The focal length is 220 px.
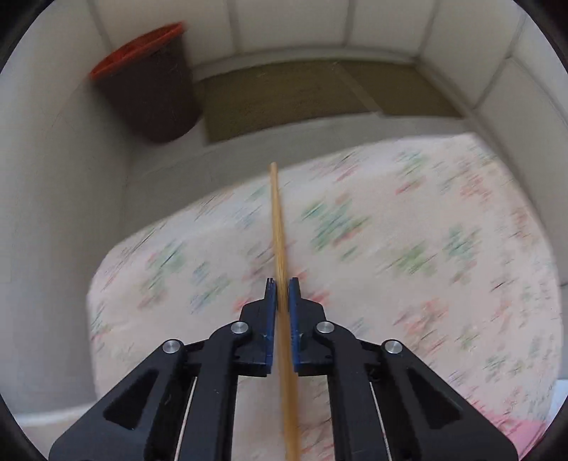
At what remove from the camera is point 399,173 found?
0.143 meters

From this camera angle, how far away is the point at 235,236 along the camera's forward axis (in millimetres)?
136

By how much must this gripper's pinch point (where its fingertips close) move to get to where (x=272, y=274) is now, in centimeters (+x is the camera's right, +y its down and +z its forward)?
(-0.7, -1.0, -0.1)

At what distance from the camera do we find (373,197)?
139 mm

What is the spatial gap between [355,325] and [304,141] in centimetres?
47.7

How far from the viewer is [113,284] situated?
0.130 metres

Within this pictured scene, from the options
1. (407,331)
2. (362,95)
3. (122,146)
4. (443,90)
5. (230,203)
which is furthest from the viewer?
(443,90)

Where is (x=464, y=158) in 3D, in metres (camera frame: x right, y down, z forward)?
(0.178, -0.073, 0.151)

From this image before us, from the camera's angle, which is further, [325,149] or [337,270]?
[325,149]

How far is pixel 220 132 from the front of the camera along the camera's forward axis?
0.523 metres

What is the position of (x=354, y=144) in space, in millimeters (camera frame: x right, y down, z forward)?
(177, -222, 502)

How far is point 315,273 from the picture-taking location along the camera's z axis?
128 millimetres

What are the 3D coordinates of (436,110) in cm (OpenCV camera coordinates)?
(56.8, -45.4, 57.1)

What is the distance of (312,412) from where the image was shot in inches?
4.07

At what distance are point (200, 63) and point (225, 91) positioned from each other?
0.162 metres

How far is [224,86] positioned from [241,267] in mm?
711

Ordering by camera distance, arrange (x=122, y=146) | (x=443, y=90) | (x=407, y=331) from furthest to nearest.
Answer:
(x=443, y=90) → (x=122, y=146) → (x=407, y=331)

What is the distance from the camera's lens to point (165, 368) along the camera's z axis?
2.09 inches

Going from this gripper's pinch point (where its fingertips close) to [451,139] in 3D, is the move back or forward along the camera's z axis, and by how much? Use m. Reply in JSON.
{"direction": "forward", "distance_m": 0.027}

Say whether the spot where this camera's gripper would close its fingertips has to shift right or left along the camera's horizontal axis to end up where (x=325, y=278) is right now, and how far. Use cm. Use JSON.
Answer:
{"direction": "right", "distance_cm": 2.5}

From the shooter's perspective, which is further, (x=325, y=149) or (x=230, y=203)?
(x=325, y=149)

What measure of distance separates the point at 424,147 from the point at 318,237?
0.130 metres

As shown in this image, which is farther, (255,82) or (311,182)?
(255,82)

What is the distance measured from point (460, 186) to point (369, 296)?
131 mm

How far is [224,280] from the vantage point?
129 millimetres

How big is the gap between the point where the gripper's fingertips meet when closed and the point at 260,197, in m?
0.064

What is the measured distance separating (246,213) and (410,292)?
121 millimetres
